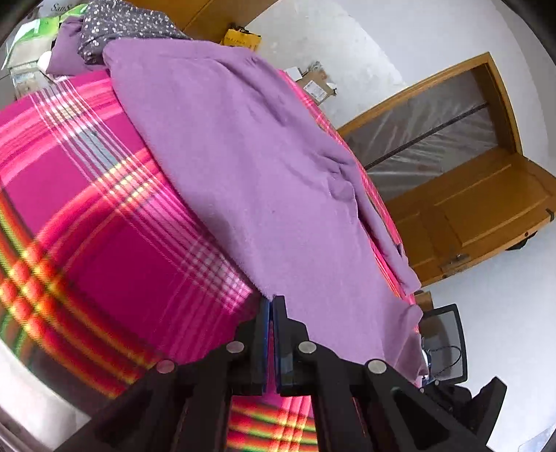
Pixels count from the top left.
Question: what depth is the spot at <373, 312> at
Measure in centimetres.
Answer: approximately 24.4 centimetres

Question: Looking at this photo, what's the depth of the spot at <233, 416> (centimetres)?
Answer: approximately 7.9 centimetres

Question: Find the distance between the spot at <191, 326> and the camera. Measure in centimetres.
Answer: approximately 9.0 centimetres

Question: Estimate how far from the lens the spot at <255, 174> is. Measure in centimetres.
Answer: approximately 17.8 centimetres

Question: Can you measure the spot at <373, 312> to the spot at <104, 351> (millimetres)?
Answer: approximately 271 millimetres

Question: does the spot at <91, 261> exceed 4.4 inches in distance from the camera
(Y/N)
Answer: N

